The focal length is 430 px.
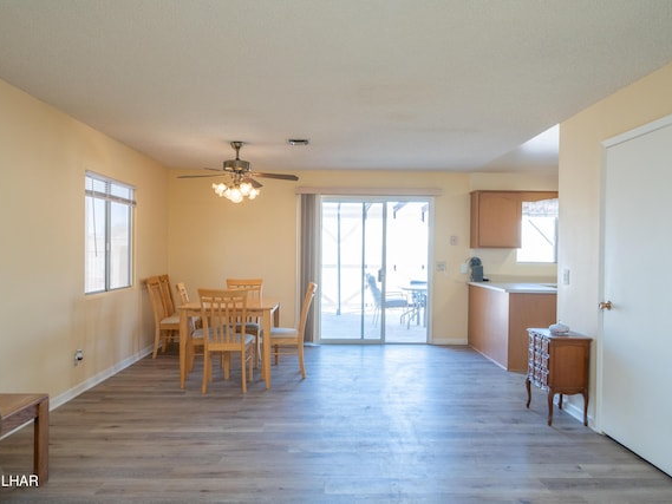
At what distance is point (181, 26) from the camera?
2.20 m

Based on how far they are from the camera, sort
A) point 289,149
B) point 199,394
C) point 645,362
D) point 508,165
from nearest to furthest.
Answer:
point 645,362 < point 199,394 < point 289,149 < point 508,165

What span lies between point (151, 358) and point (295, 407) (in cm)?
255

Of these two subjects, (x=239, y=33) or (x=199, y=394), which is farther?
(x=199, y=394)

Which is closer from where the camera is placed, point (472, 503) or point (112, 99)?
point (472, 503)

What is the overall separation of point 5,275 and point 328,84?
2.62m

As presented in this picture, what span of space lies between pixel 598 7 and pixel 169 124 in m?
3.33

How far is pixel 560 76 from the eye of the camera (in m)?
2.80

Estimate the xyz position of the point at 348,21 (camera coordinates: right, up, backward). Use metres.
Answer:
(0.06, 1.14, -2.15)

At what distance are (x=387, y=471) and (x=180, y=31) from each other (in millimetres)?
2756

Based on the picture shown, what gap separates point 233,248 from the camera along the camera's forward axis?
625 centimetres

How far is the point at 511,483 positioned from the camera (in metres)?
2.53

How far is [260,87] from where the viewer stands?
9.95ft

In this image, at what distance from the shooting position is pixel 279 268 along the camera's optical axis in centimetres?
626

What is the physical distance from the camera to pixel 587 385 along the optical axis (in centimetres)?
340

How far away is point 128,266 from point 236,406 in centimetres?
238

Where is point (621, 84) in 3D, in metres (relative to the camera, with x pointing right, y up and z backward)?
(1.94, 1.14, -2.95)

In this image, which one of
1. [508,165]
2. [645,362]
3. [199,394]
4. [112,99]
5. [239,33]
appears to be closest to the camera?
[239,33]

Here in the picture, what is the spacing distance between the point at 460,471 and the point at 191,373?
122 inches

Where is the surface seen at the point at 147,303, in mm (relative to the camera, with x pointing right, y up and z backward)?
(-2431, -667, -5539)

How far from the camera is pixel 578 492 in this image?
245 centimetres

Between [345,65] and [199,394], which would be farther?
[199,394]

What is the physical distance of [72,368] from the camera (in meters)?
3.87
